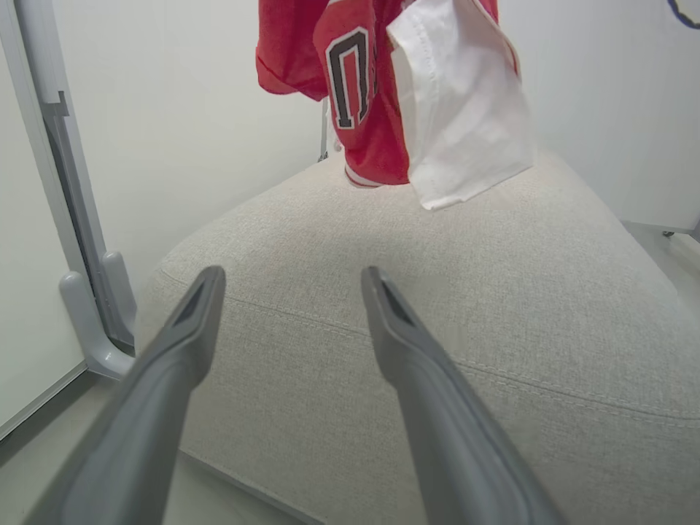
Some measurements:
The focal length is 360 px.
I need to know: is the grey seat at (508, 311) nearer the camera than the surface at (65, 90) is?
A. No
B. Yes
B. Yes

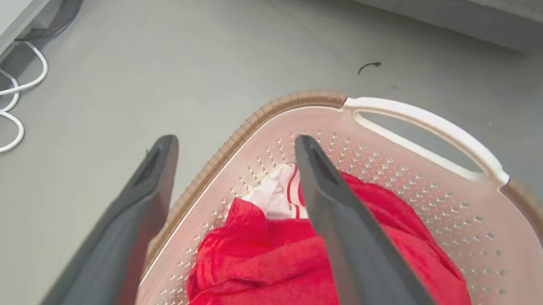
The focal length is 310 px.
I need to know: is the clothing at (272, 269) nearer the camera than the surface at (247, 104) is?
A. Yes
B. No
A. Yes

